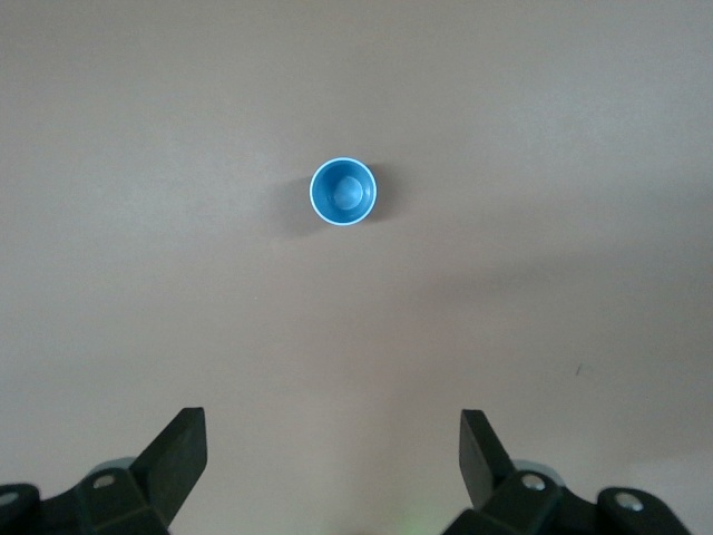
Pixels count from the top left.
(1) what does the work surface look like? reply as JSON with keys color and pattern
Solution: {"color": "light grey", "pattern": "plain"}
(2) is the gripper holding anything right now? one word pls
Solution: No
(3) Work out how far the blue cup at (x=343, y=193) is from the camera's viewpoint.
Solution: 590 mm.
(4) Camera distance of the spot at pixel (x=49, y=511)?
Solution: Maybe 106 mm.
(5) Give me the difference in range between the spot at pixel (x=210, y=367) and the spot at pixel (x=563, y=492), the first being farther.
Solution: I'd say 533 mm.
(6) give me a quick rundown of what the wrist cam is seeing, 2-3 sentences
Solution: A small, round blue cup with a pale rim sits on a plain, light grey surface, seen from above. Two black gripper fingers poke in at the bottom left and bottom right. The rest of the surface is mostly bare, with soft shadows and a small dark mark on the right.
